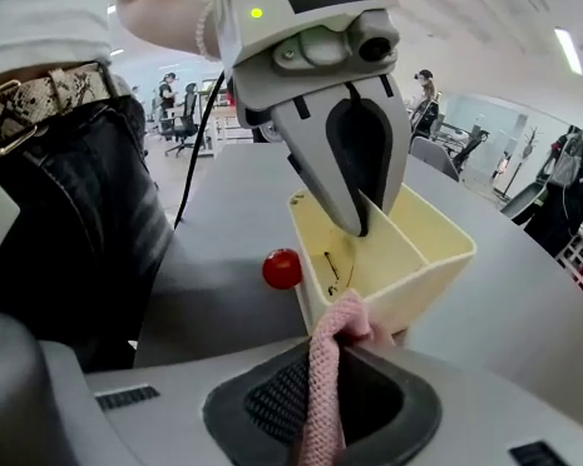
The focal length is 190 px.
(1) the depth at the spot at 250,271? Use centimetres. A rough figure will do. Don't use digits.
Solution: Twenty-one centimetres.
(2) If I'm looking through this camera, how far away is the box at 414,252? Use centimetres. A rough figure will do. Don't use digits.
Solution: Eight centimetres.
(3) Depth of the spot at 246,234 from the viewer? Use centimetres. A rough figure will do. Don't use digits.
Solution: Twenty-six centimetres.
(4) Out of the spot at 503,194 and the small red ball at 282,269, which one is the farther away?
Solution: The spot at 503,194.
